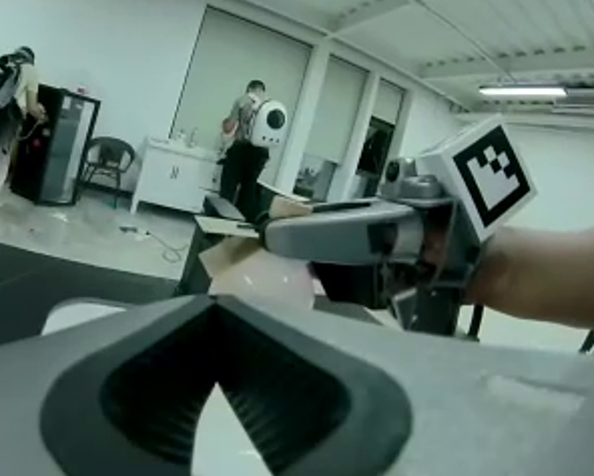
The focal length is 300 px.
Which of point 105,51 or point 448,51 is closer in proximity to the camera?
point 105,51

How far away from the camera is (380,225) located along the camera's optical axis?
20.3 cm

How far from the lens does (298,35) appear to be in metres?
3.31

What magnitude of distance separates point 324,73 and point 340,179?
5.000 ft

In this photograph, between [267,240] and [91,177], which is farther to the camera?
[91,177]

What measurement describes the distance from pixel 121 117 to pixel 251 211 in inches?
70.90

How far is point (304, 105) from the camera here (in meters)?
3.67

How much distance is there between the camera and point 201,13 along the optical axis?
269.4cm

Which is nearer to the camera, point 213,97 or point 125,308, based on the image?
point 125,308

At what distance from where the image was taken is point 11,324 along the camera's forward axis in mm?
264

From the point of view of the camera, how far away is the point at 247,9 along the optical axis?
2.91m

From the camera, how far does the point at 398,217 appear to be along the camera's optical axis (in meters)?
0.20

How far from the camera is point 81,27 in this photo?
2110 mm

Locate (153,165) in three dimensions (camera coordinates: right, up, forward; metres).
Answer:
(-1.380, 0.662, 2.657)

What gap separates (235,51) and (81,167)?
88.96 inches

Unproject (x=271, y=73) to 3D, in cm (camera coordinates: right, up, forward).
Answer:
(-23.5, 202.1, 340.1)

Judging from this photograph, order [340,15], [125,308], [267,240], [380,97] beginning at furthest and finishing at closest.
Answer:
[380,97] > [340,15] > [125,308] > [267,240]

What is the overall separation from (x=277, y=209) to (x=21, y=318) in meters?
0.34

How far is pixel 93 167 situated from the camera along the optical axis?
8.562 ft

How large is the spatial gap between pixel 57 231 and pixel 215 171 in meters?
1.67

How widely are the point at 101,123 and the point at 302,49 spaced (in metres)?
2.71

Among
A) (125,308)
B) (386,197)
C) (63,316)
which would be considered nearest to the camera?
(386,197)

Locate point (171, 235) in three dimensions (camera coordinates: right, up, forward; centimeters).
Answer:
(-112.1, -1.9, 263.3)
